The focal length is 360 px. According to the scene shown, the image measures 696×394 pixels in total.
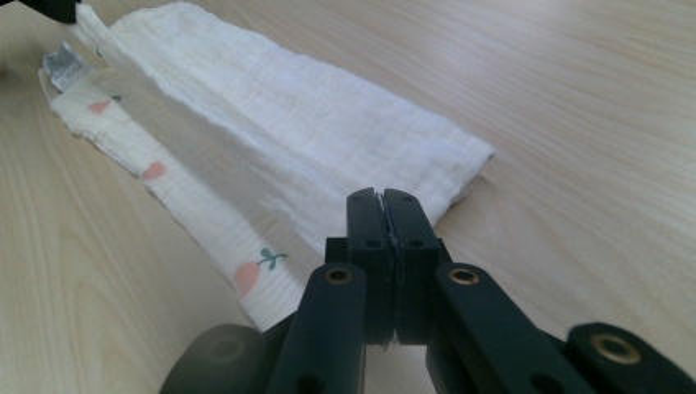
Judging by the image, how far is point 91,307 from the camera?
168 millimetres

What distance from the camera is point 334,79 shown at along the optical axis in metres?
0.228

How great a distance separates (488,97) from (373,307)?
18.5 cm

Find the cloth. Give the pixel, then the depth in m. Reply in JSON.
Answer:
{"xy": [271, 105], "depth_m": 0.228}

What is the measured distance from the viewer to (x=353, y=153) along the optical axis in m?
0.197

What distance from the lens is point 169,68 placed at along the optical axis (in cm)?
25.9

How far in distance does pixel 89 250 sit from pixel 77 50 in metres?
0.230

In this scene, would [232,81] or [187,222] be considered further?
[232,81]

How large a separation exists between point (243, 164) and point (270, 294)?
0.251 ft

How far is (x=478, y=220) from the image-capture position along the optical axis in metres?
0.171

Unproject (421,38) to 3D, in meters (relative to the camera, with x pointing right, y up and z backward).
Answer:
(0.055, 0.118, -0.265)

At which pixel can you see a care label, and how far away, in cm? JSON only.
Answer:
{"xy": [63, 66], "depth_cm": 30.2}

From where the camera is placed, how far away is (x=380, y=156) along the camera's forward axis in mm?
193

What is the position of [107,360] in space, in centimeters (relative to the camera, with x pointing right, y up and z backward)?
(-10.3, -7.0, -15.2)

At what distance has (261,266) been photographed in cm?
16.7

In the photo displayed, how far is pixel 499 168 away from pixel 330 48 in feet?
0.518

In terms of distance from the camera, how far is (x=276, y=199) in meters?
0.184

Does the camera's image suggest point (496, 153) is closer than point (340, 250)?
No
